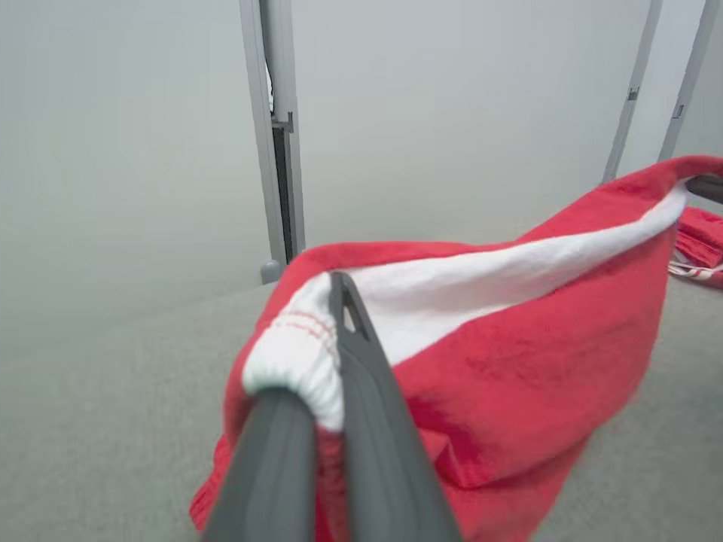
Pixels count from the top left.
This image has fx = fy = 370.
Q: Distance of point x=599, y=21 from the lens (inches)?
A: ~34.0 inches
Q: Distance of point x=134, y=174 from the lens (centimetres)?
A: ~55.6 centimetres
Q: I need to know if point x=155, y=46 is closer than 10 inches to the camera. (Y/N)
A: N
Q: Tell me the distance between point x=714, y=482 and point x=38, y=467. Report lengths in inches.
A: ~15.5 inches
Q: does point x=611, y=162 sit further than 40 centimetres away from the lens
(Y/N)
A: Y
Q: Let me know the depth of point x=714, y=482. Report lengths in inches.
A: ~7.9 inches
